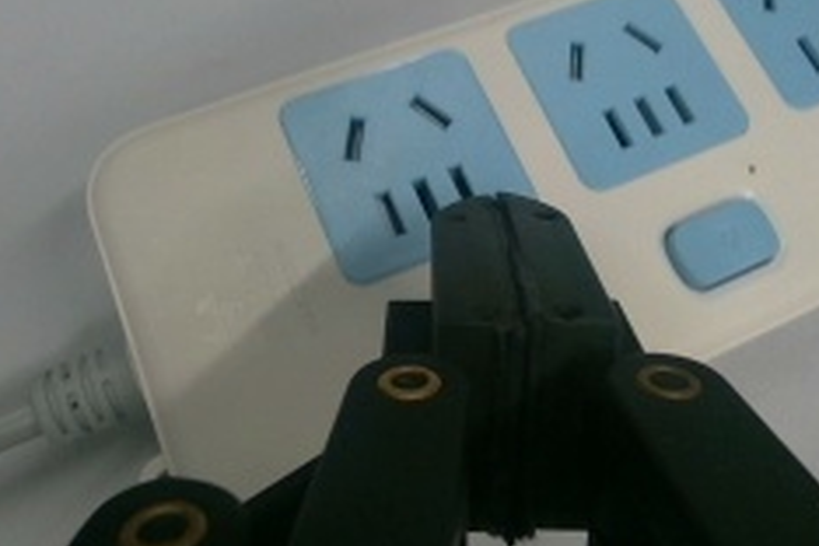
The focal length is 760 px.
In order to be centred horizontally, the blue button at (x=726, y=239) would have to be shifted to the left.
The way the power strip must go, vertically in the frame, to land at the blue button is down.
